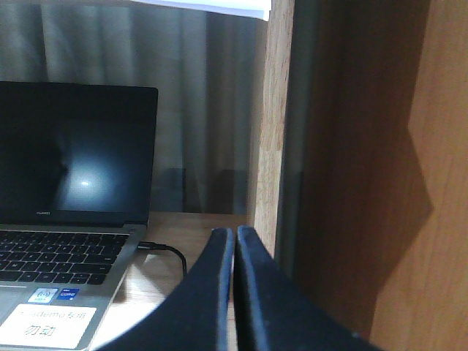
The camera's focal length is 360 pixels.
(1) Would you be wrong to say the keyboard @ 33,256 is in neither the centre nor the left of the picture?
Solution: yes
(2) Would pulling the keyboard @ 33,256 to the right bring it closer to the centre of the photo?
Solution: yes
